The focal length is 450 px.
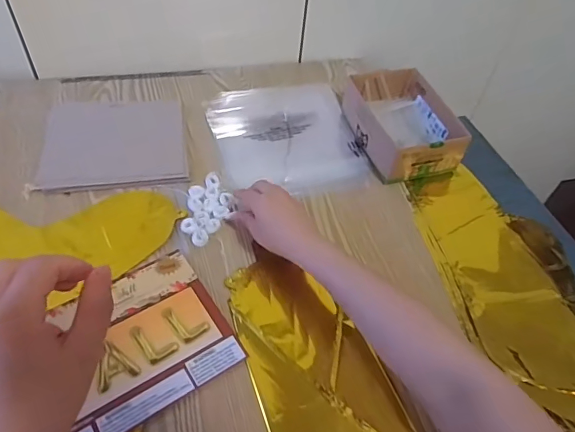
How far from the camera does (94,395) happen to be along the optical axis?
0.437m

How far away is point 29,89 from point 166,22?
0.248 metres

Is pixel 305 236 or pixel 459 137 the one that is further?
pixel 459 137

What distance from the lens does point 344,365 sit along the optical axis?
1.603 ft

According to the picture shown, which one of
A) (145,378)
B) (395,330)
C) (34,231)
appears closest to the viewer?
(395,330)

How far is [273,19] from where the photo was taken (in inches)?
31.47

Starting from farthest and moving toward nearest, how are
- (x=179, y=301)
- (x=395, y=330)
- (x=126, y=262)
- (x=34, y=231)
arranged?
(x=126, y=262) → (x=34, y=231) → (x=179, y=301) → (x=395, y=330)

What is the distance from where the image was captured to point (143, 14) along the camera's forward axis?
74.1 centimetres

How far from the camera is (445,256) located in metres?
0.600

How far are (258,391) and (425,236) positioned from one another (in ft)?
1.015

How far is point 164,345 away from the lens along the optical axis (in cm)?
47.7

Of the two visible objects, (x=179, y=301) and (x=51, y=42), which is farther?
(x=51, y=42)

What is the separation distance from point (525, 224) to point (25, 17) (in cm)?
80.8

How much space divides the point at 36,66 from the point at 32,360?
2.184ft

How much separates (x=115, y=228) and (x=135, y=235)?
0.094 ft

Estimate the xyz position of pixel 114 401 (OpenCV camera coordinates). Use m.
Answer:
(-0.167, 0.178, 0.435)

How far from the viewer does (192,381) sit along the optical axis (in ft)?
1.502

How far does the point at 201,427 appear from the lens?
17.11 inches

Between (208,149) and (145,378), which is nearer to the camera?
(145,378)

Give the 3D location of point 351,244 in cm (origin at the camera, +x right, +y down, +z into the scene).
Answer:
(8.5, 3.8, 60.0)

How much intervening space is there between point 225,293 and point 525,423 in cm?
32.6

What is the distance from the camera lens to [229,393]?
45.7 centimetres

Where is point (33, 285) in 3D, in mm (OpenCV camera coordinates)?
(-130, 35, 232)
